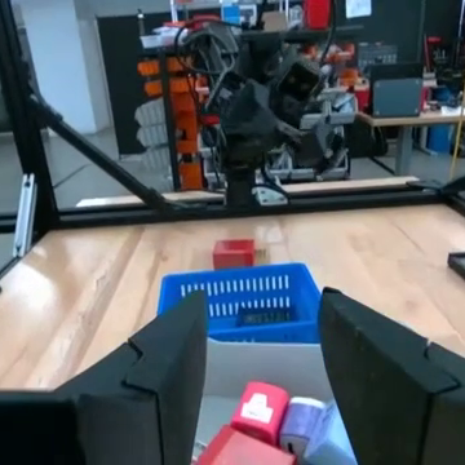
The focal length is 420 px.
Relative to where the gripper currently aims, the red charger block at [264, 401] lies two centimetres to the right and sixteen centimetres down.
The forward distance from the fingertips along the gripper's pointing direction to the blue basket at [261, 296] is thirty centimetres.
In the pointing direction, the distance still to close between the jaws and the red charger block at [264, 401] is fourteen centimetres.
